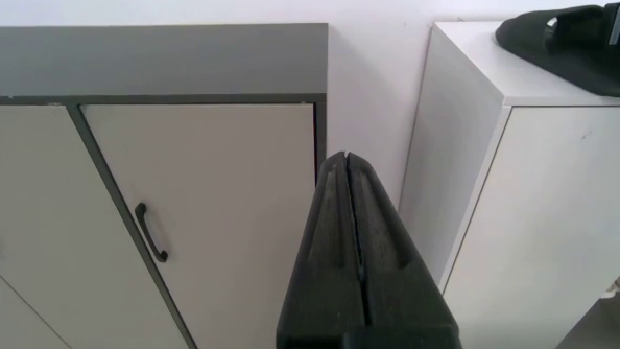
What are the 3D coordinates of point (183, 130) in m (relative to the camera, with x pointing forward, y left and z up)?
(0.387, 0.139, 0.049)

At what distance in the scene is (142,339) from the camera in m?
0.710

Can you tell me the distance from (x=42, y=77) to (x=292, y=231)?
353 mm

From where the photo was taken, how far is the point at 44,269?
0.580 meters

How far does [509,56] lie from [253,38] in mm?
348

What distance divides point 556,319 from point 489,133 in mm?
452

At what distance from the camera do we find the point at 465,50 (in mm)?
458

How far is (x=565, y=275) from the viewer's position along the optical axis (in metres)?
0.522

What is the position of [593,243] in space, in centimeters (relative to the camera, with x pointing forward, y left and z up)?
(47.4, -39.1, -9.6)

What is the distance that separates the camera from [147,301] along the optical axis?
61.6 cm

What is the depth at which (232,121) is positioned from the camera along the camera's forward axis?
37.5cm

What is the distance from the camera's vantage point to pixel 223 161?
40.8 cm

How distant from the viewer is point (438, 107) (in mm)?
550

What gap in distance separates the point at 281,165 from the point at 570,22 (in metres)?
0.359

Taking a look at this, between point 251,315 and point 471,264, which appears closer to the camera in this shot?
point 471,264

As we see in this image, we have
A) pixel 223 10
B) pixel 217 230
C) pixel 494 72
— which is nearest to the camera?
pixel 494 72

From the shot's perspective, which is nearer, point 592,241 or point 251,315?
point 592,241

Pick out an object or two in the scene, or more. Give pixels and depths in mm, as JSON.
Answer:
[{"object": "dark-topped cupboard", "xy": [194, 195], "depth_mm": 446}]
